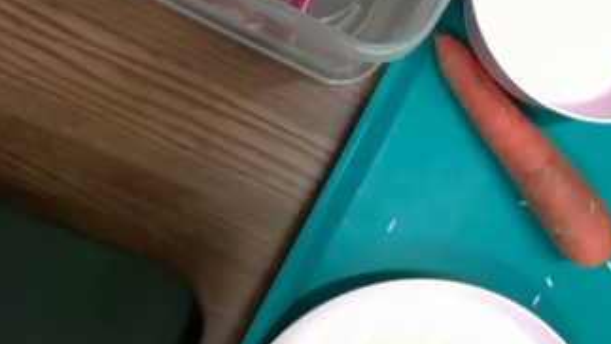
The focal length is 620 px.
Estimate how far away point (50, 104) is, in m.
0.289
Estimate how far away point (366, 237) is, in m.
0.297
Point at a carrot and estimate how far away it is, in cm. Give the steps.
Location: (570, 208)
Opposite edges: (457, 40), (604, 262)
Size in pixels = sqrt((604 - 457)^2 + (262 - 40)^2) = 266 px
Physical size: about 12.3 cm
Distance = focal length * physical size / size in pixels = 620 * 12.3 / 266 = 28.7 cm
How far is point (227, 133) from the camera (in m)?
0.295
